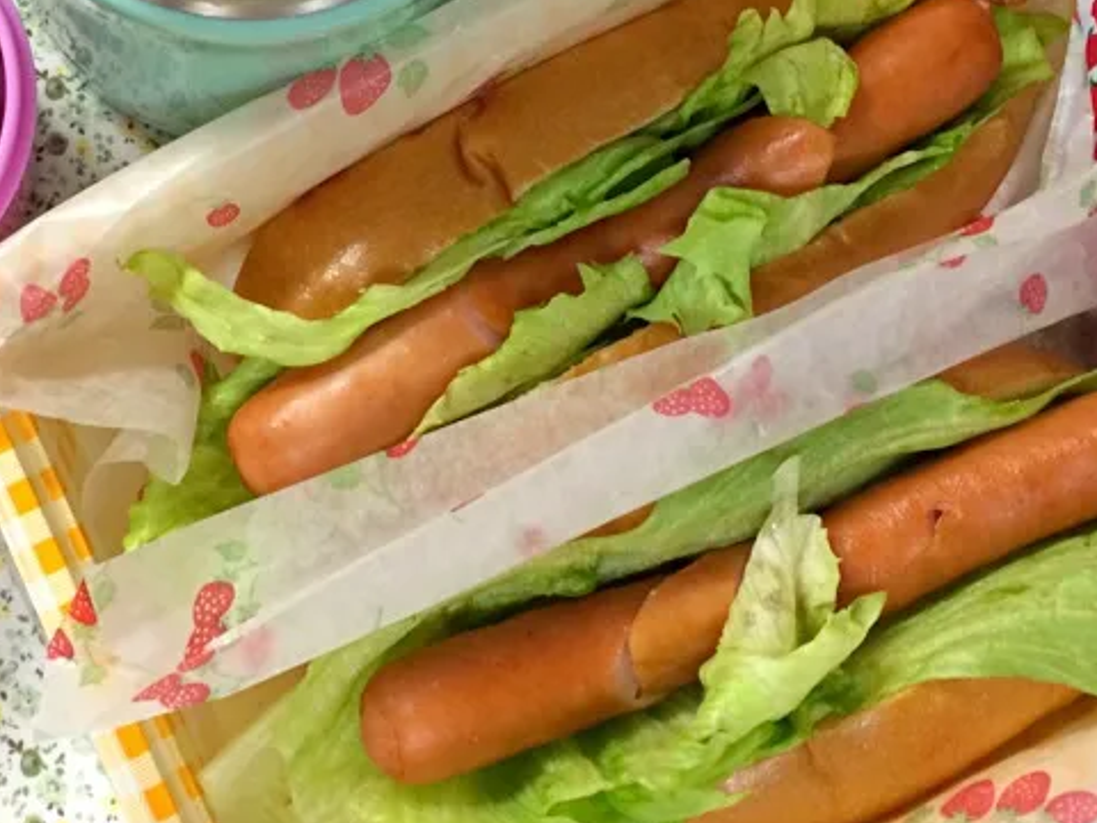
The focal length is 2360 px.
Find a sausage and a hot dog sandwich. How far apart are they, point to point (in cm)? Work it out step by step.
Sausage: at (869, 556), depth ≈ 34.3 cm
Hot dog sandwich: at (618, 204), depth ≈ 34.9 cm
Difference in the image plane ≈ 6.2 cm
Depth difference = 34.9 − 34.3 = 0.6 cm
Distance = √(difference in the image plane² + depth difference²) = √(6.2² + 0.6²) = 6.2 cm
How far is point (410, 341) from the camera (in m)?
0.34
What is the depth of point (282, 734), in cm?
34.0
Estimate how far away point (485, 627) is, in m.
0.35
